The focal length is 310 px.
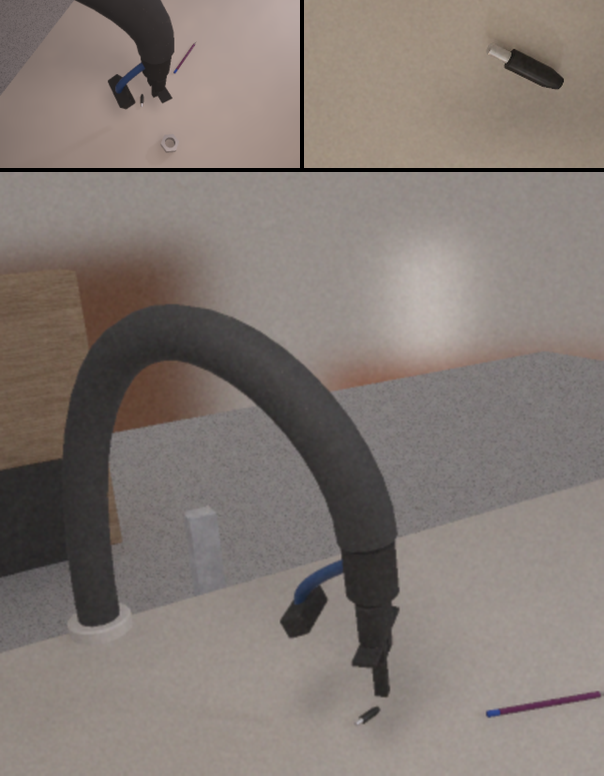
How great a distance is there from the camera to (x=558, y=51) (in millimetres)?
142

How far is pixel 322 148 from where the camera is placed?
163mm

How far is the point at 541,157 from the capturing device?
16.4 centimetres

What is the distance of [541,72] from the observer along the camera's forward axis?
0.446 feet

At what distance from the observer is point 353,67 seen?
0.147 m
